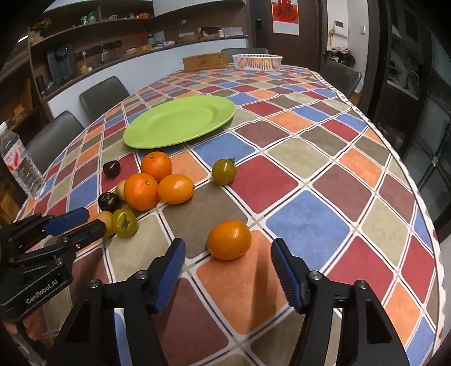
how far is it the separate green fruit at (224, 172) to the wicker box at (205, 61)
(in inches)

36.2

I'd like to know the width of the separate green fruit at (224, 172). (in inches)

1.0

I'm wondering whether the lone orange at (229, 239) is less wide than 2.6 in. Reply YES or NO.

YES

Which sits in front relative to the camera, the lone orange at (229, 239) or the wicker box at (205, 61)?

lone orange

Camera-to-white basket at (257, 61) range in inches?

24.0

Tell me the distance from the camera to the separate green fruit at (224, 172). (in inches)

6.9

